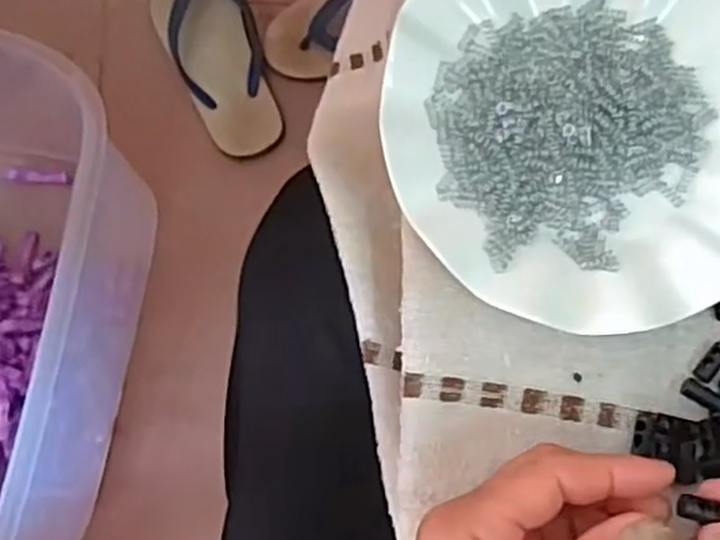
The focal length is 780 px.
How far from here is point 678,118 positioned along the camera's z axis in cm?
34.3

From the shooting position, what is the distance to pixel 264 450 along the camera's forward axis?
0.43m

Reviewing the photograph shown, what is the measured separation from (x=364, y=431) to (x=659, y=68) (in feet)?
0.74

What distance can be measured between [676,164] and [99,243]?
24.61 inches

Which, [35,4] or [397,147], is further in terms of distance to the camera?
[35,4]

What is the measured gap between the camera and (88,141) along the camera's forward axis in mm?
631

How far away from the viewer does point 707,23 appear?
1.135 feet

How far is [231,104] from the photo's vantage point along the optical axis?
0.89 metres

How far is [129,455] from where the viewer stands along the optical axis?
0.83 metres

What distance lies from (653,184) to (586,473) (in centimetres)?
14.6

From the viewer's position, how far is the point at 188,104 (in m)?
0.89

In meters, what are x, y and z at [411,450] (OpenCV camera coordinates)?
(0.024, 0.079, 0.334)

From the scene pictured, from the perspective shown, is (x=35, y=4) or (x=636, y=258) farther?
(x=35, y=4)

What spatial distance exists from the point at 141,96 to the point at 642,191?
66.4 cm

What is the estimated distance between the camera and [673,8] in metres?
0.35

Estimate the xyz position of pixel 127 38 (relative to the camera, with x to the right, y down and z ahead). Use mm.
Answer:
(-238, -243, 907)

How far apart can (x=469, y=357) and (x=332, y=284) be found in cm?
9.8

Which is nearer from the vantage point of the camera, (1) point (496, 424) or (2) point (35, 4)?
(1) point (496, 424)

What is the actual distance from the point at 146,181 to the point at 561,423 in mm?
626

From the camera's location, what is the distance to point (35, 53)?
0.66 meters

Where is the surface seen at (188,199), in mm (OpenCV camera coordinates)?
(-173, -72, 870)
